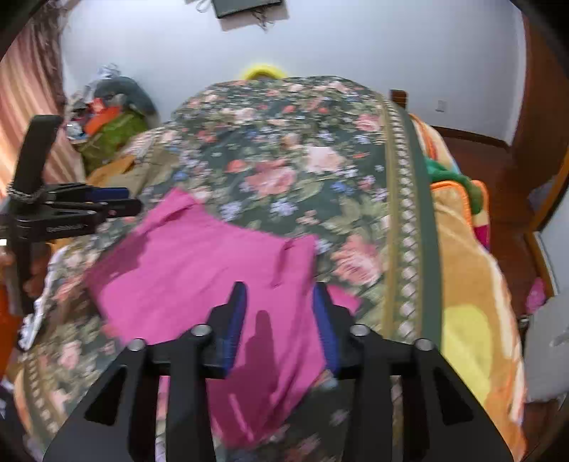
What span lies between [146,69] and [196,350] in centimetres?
184.5

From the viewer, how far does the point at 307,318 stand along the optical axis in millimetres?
153

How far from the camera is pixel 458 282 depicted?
0.534 ft

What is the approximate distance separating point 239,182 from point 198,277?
0.477 ft

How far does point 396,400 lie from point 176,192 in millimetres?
339

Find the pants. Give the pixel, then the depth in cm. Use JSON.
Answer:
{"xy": [199, 269], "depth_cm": 20.2}

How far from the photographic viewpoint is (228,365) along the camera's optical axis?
65 mm

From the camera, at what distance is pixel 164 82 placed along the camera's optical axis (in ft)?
3.759

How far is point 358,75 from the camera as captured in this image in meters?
1.050

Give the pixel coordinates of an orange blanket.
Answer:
[473,302]

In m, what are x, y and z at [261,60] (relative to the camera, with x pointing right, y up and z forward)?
(-0.102, 1.091, 1.049)

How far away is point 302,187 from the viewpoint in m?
0.264

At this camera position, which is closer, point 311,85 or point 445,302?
point 445,302

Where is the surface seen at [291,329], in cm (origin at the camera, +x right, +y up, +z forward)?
(0.9, -6.5, 14.4)

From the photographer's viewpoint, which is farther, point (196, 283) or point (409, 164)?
point (409, 164)

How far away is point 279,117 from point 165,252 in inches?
15.38

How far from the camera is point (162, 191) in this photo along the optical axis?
32.0 cm

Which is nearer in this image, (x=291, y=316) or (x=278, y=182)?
(x=291, y=316)

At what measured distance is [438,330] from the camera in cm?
13.7
